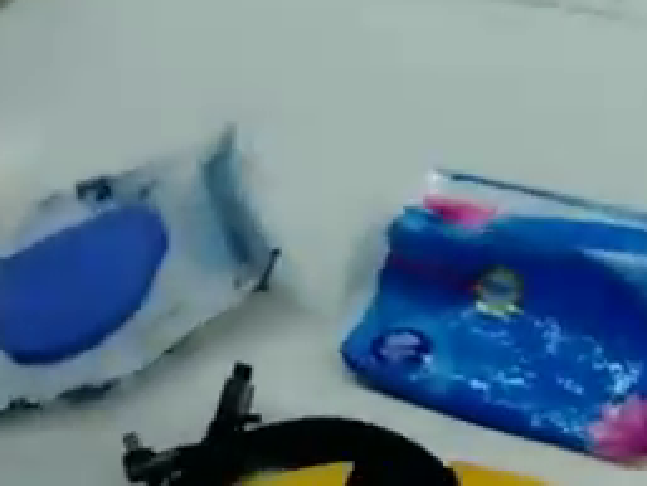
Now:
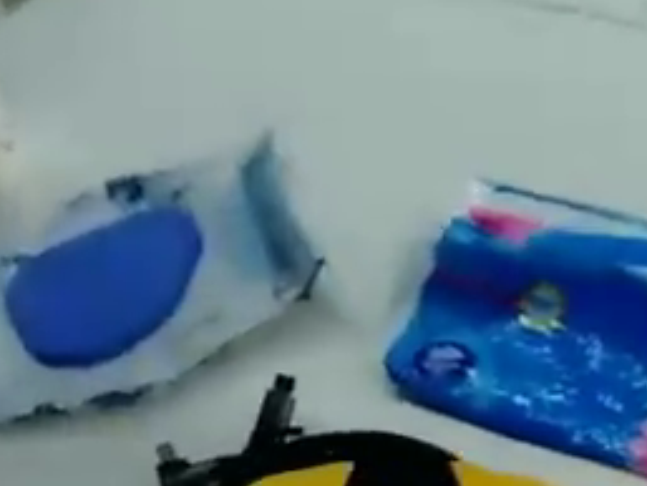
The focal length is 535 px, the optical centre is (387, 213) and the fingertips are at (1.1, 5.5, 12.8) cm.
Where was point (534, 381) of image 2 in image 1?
[492, 365]
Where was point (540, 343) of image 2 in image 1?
[496, 328]
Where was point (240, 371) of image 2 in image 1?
[203, 361]
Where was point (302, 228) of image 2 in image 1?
[261, 222]
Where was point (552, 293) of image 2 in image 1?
[508, 278]
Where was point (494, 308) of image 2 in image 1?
[450, 294]
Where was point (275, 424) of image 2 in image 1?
[234, 412]
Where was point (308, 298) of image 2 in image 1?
[266, 288]
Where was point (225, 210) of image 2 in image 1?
[188, 207]
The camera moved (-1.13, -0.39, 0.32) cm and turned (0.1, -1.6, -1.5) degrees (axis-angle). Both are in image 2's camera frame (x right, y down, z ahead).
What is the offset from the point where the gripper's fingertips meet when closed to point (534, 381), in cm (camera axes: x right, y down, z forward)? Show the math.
Same point in image 1: (492, 365)
Lens distortion: too large to triangulate
Depth by eye ≈ 17.6 cm
Right of the camera ≈ 5.2 cm
Down from the camera ≈ 5.9 cm
From the fingertips = (right, down, depth) - fingertips = (5.2, 5.9, 17.6) - (1.1, 5.5, 12.8) = (4.1, 0.4, 4.8) cm
Would closing now pinch that exact spot? no
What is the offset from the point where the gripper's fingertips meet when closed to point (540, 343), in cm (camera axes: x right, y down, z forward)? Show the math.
Same point in image 1: (496, 328)
Lens distortion: too large to triangulate
Depth by eye ≈ 18.4 cm
Right of the camera ≈ 5.5 cm
Down from the camera ≈ 4.7 cm
From the fingertips = (right, down, depth) - fingertips = (5.5, 4.7, 18.4) - (1.1, 5.5, 12.8) = (4.4, -0.8, 5.6) cm
Would closing now pinch that exact spot? no
